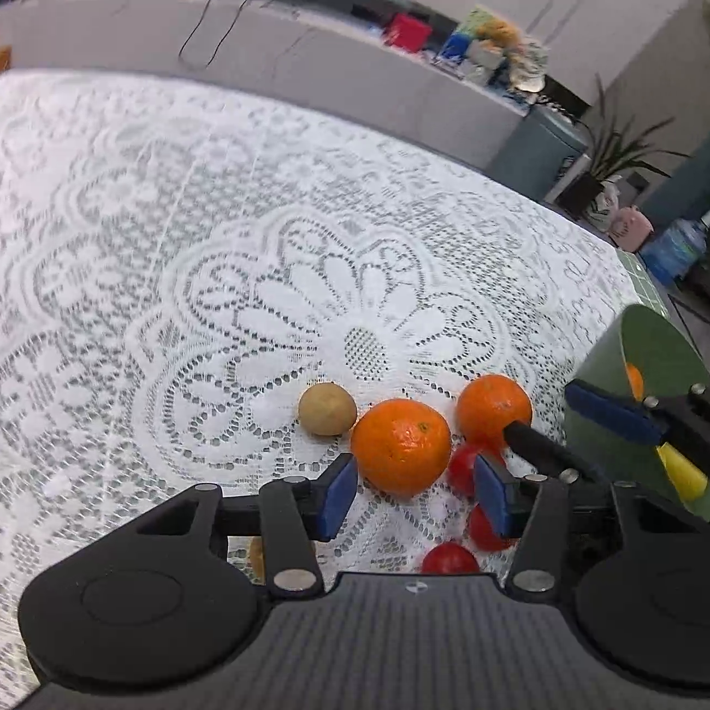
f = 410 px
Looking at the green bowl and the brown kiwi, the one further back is the green bowl.
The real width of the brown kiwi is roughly 3 centimetres.
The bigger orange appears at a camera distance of 17 centimetres.
